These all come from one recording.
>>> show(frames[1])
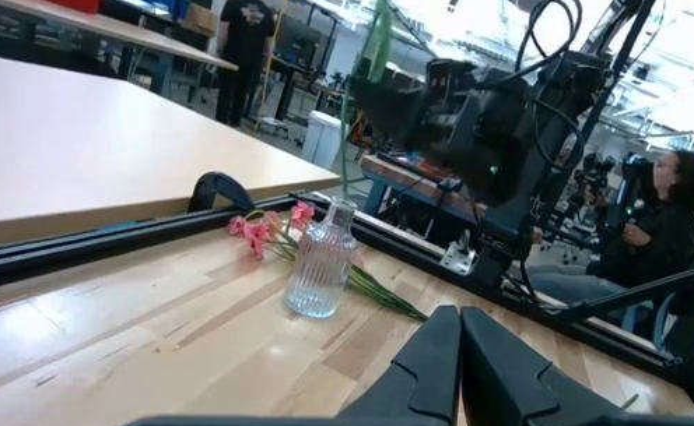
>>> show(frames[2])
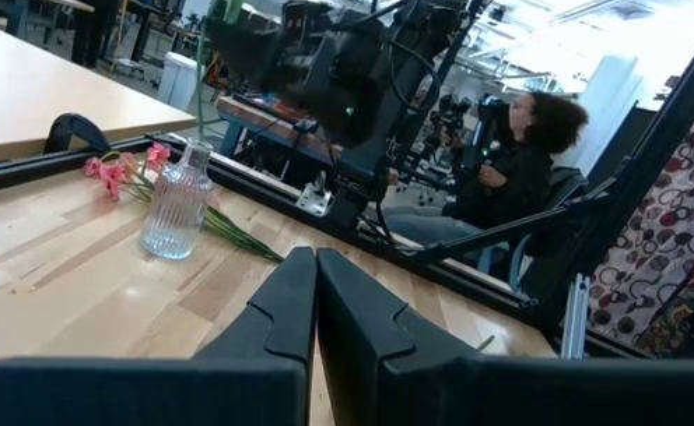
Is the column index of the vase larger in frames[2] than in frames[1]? no
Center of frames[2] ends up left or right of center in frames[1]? right
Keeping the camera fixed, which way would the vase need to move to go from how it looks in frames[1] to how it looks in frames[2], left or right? left
